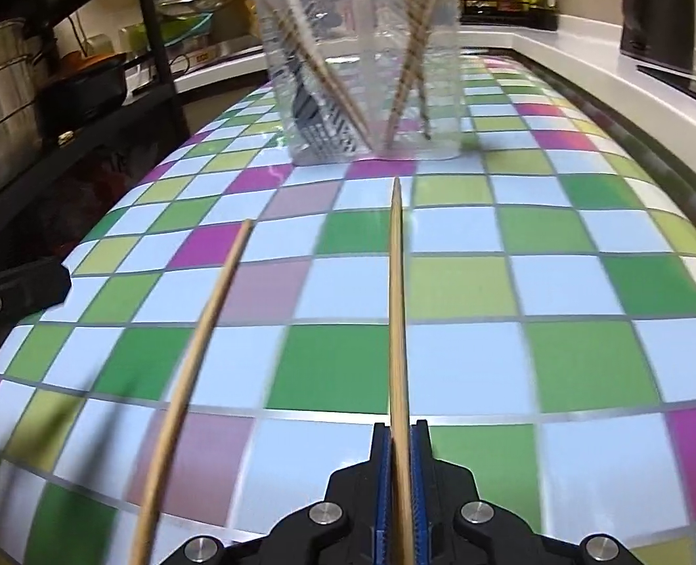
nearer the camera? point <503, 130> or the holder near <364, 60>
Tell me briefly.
The nearer one is the holder near <364, 60>.

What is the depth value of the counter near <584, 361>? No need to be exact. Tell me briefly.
It's about 5 in away.

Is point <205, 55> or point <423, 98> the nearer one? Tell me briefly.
Point <423, 98> is closer to the camera.

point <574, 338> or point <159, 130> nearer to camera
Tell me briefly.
Point <574, 338> sits closer.

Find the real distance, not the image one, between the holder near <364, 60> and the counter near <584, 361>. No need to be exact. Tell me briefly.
Just about 10 in.

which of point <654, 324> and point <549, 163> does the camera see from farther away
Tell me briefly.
Point <549, 163> sits farther back.

